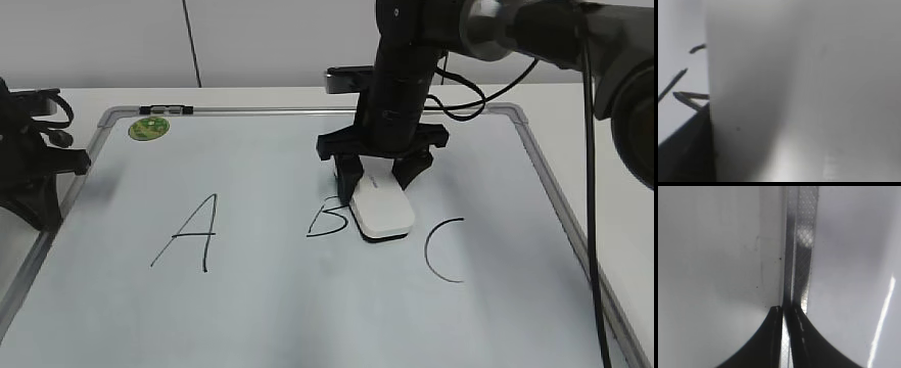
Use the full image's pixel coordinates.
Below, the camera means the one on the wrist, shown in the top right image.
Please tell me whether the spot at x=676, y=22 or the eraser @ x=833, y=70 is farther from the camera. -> I'd go with the spot at x=676, y=22.
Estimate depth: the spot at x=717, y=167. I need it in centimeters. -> I'd estimate 10.8 centimeters.
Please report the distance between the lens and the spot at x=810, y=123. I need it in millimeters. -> The camera is 102 millimeters from the spot at x=810, y=123.
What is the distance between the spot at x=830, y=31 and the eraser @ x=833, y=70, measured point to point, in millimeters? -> Estimated: 10 millimeters.
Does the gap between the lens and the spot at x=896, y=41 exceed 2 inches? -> yep
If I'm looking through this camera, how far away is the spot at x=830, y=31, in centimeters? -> Somewhere near 9.3 centimeters.
